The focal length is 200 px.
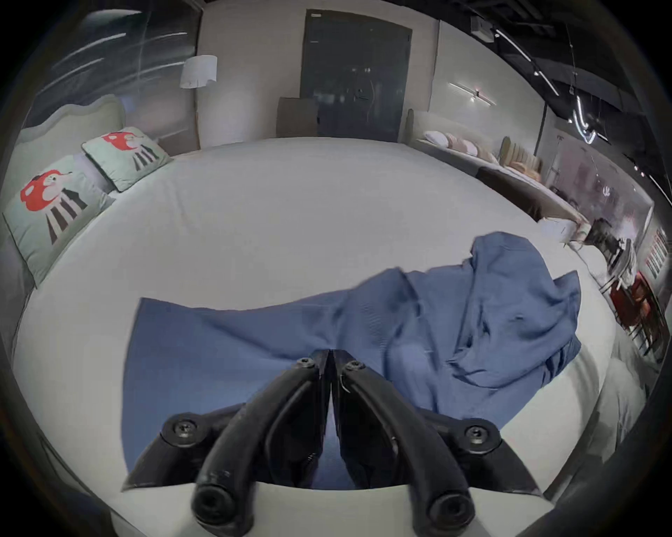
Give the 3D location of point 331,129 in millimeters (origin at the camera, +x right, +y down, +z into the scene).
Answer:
(-62, -1885, 2275)

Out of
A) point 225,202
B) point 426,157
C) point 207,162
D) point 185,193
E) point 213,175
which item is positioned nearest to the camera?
point 225,202

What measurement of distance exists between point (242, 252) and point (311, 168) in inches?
13.83

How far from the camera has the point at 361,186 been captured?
37.8cm

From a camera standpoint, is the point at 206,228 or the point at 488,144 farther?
the point at 488,144

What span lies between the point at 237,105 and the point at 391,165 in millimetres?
2468

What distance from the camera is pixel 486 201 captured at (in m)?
0.45

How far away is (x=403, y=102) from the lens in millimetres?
2102

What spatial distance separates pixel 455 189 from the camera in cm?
46.5

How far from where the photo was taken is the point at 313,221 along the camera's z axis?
26.0 cm

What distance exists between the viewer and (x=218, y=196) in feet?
1.05

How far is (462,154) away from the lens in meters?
1.78

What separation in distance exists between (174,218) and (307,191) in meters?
0.25

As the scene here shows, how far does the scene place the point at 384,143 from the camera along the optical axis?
3.464 feet

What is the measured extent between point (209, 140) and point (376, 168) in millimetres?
2606

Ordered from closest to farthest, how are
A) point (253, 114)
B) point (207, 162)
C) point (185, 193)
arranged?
1. point (185, 193)
2. point (207, 162)
3. point (253, 114)

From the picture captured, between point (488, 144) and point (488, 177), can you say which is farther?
point (488, 144)

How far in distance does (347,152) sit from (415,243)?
1.921 feet

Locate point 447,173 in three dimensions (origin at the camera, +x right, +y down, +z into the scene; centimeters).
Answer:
(41.6, -35.6, 62.1)

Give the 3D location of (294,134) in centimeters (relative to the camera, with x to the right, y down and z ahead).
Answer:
(-37.5, -120.4, 150.6)

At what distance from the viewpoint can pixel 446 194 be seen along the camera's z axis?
41.2 cm

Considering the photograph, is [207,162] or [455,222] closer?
[455,222]

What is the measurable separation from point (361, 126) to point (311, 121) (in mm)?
1217
